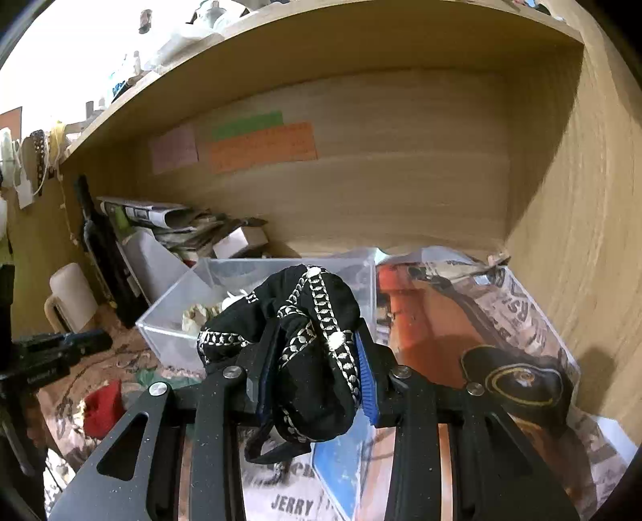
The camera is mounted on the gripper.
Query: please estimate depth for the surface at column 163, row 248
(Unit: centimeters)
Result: 36.8 cm
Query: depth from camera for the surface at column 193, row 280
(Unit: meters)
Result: 0.327 m
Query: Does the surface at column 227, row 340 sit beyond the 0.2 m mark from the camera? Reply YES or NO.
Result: NO
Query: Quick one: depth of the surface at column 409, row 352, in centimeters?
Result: 25.2 cm
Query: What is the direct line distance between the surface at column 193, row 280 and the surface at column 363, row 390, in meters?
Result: 0.314 m
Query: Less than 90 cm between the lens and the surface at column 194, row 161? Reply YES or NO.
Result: YES
